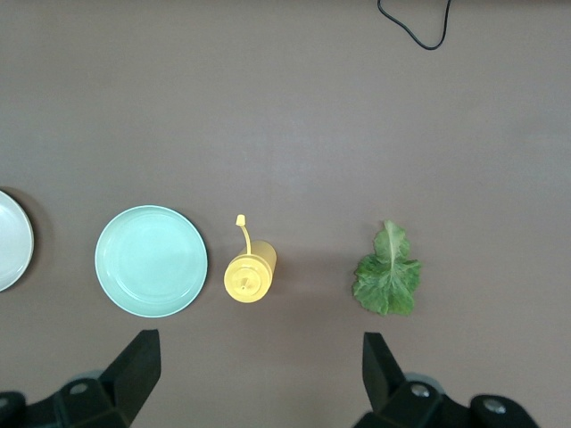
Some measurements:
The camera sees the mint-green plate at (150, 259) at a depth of 61.7 cm.
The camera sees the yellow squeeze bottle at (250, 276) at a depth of 44.8 cm.
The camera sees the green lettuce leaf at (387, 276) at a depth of 60.5 cm.
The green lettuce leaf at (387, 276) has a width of 11.0 cm.
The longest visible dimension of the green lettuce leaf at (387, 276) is 16.0 cm.
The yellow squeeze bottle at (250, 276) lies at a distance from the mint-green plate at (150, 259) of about 26.0 cm.
